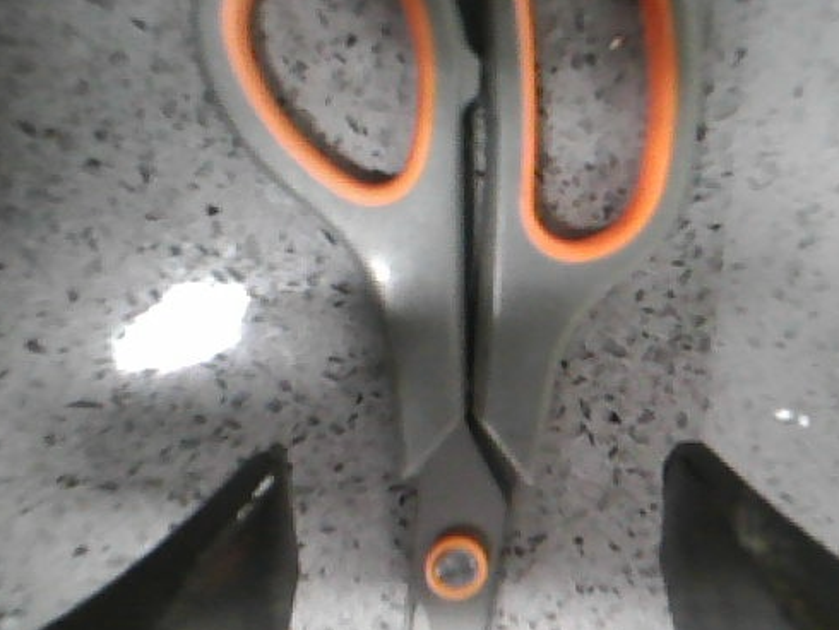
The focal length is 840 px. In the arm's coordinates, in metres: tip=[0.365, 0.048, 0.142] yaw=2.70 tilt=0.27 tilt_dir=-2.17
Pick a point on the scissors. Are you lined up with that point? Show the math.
Scissors: at (471, 410)
Spot straight below the gripper: (477, 457)
Error right in the image ≈ 0.000 m
Error up in the image ≈ 0.008 m
Image right, in the arm's axes = (cos(yaw), sin(yaw)) = (cos(2.70), sin(2.70)) = (-0.904, 0.427)
Image up, in the arm's axes = (-sin(yaw), cos(yaw)) = (-0.427, -0.904)
Move = error right × image right + error up × image up = 0.000 × (-0.904, 0.427) + 0.008 × (-0.427, -0.904) = (-0.003, -0.007) m
Target = tip + move = (0.365, 0.048) + (-0.003, -0.007) = (0.362, 0.041) m
Distance to move = √((-0.003)² + (-0.007)²) = 0.008 m
Lined up (within 0.02 m)? 0.008 < 0.02, so yes
